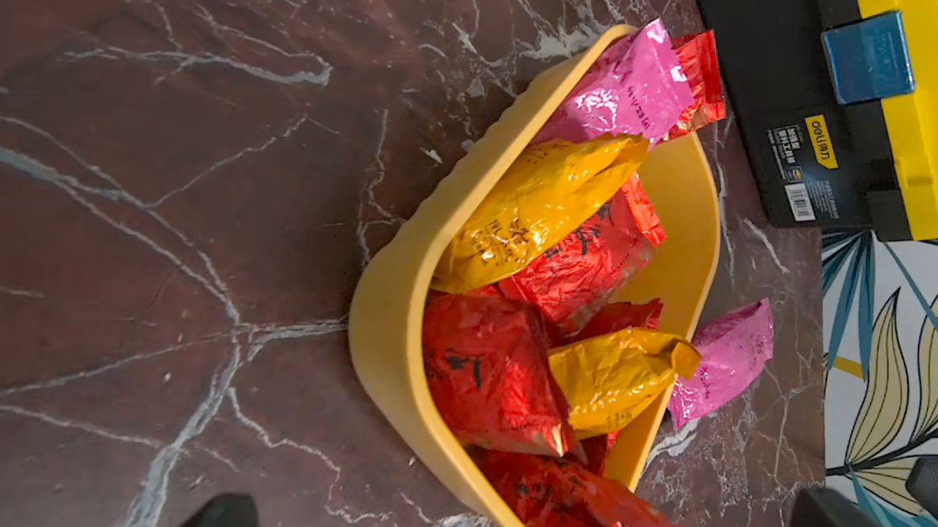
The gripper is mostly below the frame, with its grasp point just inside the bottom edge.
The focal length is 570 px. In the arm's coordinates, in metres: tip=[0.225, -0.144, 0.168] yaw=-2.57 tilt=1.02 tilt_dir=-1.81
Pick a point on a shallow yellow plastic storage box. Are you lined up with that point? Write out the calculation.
Shallow yellow plastic storage box: at (387, 303)
Spot straight below the gripper: (178, 401)
Error right in the image ≈ 0.050 m
Error up in the image ≈ 0.032 m
Image right, in the arm's axes = (cos(yaw), sin(yaw)) = (cos(-2.57), sin(-2.57)) = (-0.841, -0.541)
Image up, in the arm's axes = (-sin(yaw), cos(yaw)) = (0.541, -0.841)
Move = error right · image right + error up · image up = 0.050 · (-0.841, -0.541) + 0.032 · (0.541, -0.841) = (-0.025, -0.054) m
Target = tip + move = (0.225, -0.144) + (-0.025, -0.054) = (0.200, -0.198) m
Length of the move = √((-0.025)² + (-0.054)²) = 0.060 m
Lined up (within 0.02 m)? 0.060 ≥ 0.02, so no
